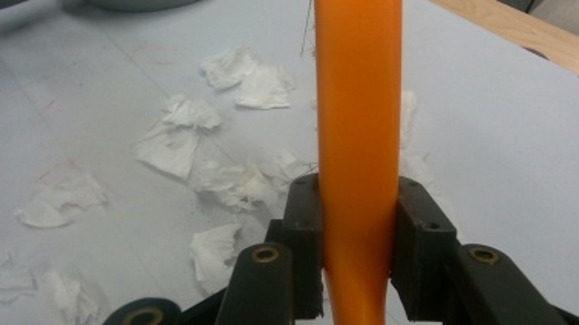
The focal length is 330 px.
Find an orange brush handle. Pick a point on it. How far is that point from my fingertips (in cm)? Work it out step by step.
Where the fingertips would meet: at (350, 202), depth ≈ 11.2 cm
Orange brush handle: at (357, 25), depth ≈ 7.8 cm
Ahead = object depth − fingertip depth = 7.8 − 11.2 = -3.4 cm
Right of the fingertips ≈ -0.1 cm
Down from the fingertips ≈ -4.4 cm
Straight-line distance = √(ahead² + right² + down²) = √((-3.4)² + (-0.1)² + (-4.4)²) = 5.6 cm
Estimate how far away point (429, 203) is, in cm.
8.9
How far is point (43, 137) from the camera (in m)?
0.27
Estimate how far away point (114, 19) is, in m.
0.36
